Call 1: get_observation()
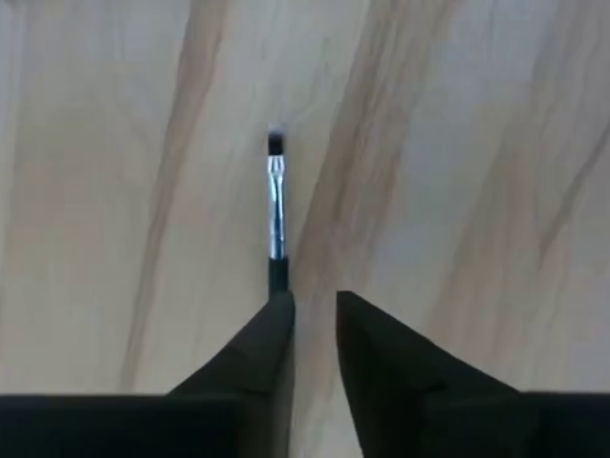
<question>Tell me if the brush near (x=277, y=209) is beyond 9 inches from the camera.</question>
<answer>No.</answer>
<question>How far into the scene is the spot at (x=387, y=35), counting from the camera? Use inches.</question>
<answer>4.5</answer>
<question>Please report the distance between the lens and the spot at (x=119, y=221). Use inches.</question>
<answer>5.1</answer>
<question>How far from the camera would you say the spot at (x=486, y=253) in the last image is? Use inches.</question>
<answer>5.2</answer>
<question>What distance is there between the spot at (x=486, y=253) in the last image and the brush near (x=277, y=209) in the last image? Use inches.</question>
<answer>2.6</answer>
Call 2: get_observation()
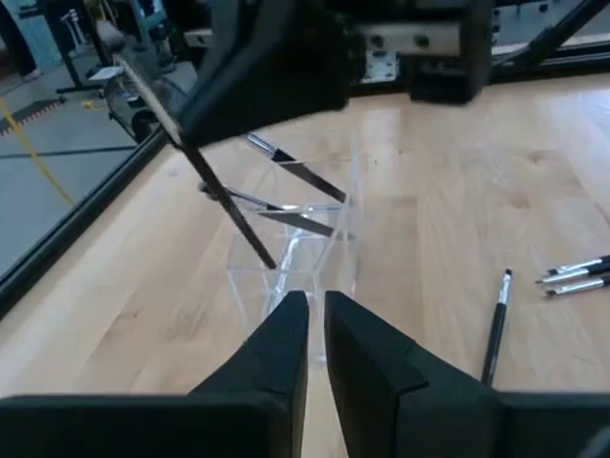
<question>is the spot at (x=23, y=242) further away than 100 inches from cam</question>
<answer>No.</answer>
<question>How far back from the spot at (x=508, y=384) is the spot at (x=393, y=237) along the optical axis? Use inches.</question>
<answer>4.6</answer>
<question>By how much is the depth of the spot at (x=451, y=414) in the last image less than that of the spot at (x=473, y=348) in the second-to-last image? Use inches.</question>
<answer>3.8</answer>
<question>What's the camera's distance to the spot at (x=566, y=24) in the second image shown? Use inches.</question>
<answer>21.3</answer>
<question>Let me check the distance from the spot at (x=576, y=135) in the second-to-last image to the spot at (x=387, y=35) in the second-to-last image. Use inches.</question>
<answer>2.4</answer>
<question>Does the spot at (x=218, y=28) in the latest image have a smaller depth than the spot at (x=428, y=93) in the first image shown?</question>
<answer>No.</answer>
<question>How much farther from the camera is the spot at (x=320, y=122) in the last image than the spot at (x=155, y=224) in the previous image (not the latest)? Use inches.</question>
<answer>17.1</answer>
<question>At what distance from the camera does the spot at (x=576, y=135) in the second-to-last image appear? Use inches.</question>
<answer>4.8</answer>
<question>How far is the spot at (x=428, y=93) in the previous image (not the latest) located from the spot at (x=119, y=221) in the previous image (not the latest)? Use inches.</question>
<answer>4.0</answer>
